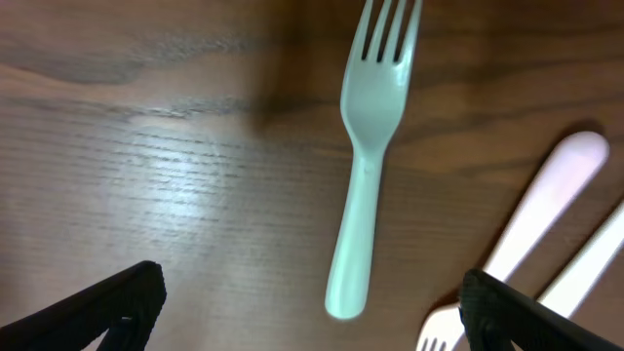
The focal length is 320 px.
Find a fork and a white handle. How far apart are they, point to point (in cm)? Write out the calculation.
Fork: pixel (375, 83), depth ≈ 12.4 cm
White handle: pixel (349, 273), depth ≈ 16.3 cm
Offset in the image plane ≈ 8.7 cm
Depth offset = 16.3 − 12.4 = 3.9 cm
Distance = √(offset in the image plane² + depth offset²) = √(8.7² + 3.9²) = 9.5 cm
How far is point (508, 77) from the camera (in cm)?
12.6
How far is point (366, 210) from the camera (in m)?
0.15
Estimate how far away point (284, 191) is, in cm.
14.7
